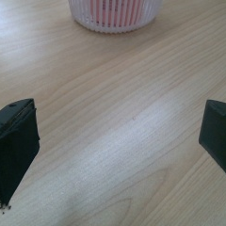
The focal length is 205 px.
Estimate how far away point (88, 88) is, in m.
0.21
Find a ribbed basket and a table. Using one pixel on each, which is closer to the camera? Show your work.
Ribbed basket: at (116, 14), depth ≈ 24.3 cm
Table: at (105, 117), depth ≈ 19.5 cm
Compare the depths: 19.5 < 24.3
Closer to the camera: table
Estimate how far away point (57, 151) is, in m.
0.17
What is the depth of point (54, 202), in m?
0.15
